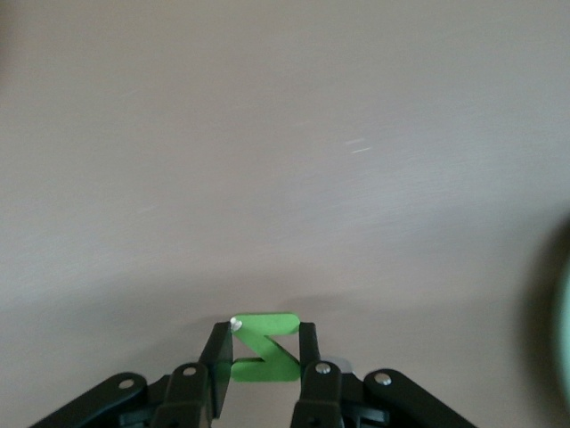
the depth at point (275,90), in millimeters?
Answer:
219 millimeters
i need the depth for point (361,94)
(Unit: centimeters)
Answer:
22.0 centimeters
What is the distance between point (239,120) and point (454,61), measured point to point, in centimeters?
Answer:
14.6 centimeters
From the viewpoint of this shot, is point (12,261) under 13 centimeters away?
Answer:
no
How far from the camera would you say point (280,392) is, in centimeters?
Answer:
19.8 centimeters
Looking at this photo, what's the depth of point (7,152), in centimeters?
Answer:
21.1 centimeters
